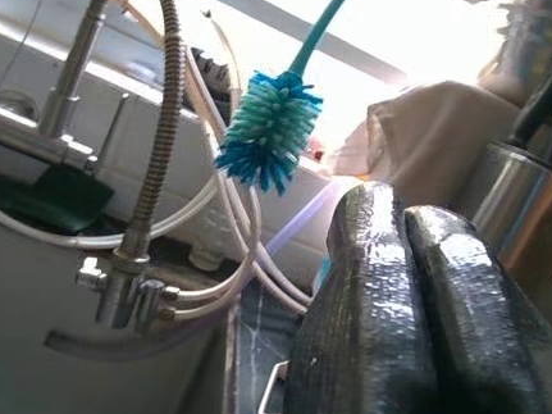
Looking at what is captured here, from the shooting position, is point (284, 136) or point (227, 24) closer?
point (284, 136)

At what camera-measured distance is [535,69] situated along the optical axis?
1.293ft

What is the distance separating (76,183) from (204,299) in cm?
20.4

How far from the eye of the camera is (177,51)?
365 millimetres

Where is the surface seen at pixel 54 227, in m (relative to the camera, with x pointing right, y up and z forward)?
(-0.199, -0.018, 0.480)

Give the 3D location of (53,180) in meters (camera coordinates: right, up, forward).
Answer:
(-0.215, 0.026, 0.516)

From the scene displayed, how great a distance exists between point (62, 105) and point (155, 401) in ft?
1.03

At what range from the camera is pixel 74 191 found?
20.47 inches

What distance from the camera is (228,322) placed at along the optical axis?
469 mm

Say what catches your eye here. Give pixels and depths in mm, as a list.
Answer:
- blue bottle brush [269, 130]: 370 mm

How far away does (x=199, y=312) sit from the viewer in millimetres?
406

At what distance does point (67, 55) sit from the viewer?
448mm

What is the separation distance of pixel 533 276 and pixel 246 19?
1.226ft

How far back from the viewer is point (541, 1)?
1.239 ft

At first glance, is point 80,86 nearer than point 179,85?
No

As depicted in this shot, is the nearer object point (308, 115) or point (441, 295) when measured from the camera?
point (441, 295)

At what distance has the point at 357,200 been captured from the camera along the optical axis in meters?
0.09
